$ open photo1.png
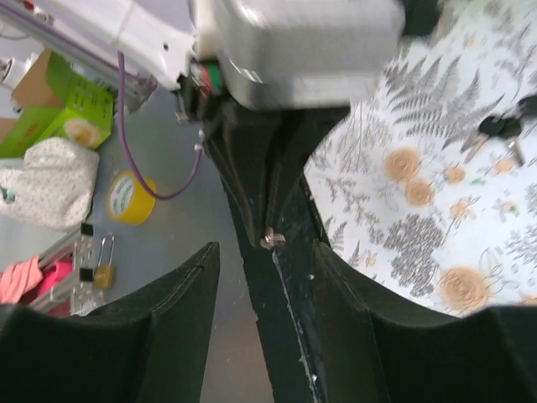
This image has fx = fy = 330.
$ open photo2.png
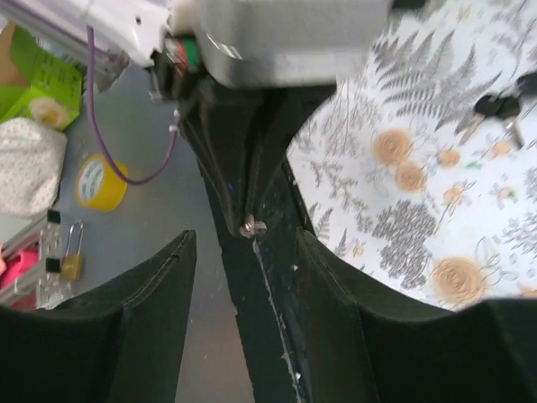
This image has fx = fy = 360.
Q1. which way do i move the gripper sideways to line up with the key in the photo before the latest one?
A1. right

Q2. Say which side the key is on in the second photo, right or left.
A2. right

